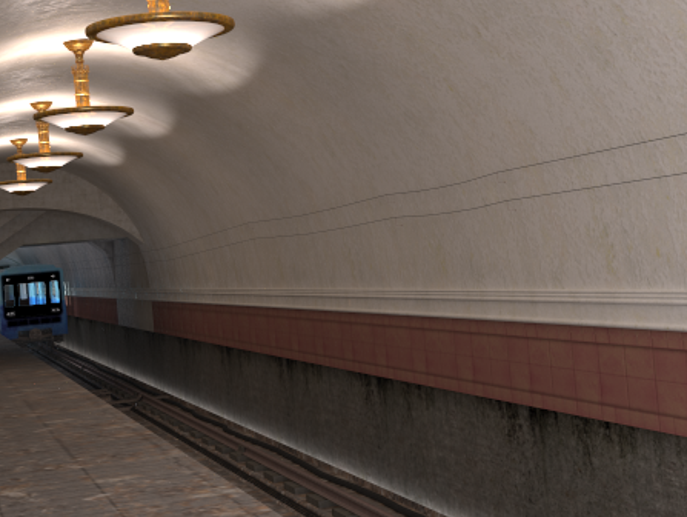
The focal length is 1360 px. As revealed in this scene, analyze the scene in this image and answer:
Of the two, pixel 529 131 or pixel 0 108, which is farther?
pixel 0 108

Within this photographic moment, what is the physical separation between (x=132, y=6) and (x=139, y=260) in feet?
61.4

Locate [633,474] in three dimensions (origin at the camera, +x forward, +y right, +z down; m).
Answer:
(9.57, 2.04, 1.51)

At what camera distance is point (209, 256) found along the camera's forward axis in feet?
73.9

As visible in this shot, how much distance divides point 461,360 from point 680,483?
3.54 metres

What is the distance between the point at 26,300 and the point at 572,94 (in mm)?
38690

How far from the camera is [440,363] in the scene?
504 inches

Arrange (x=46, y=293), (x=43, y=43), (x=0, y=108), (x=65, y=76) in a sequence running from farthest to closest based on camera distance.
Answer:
(x=46, y=293), (x=0, y=108), (x=65, y=76), (x=43, y=43)

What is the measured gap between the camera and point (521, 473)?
451 inches

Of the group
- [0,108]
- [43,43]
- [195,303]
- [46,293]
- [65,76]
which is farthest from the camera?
[46,293]

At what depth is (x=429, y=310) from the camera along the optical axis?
12.9m

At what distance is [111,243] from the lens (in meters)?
34.8

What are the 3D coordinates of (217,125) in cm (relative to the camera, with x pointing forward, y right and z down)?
(1679, -155, -164)

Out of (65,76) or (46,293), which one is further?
(46,293)

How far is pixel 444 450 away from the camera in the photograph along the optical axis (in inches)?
519

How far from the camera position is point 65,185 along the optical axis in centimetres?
2797

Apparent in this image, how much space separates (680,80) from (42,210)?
22.2 m

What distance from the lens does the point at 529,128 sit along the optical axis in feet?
32.2

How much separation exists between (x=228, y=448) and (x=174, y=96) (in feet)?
17.8

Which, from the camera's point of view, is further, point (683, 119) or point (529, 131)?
point (529, 131)

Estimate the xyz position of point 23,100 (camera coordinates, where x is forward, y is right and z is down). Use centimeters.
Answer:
(1804, -422, -208)

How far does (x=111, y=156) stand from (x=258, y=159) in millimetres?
7327

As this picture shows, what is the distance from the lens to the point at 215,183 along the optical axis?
19.6 meters
